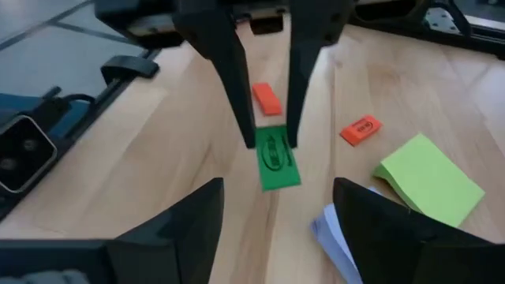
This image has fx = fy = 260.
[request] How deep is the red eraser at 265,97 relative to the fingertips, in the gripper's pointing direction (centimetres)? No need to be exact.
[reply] 19
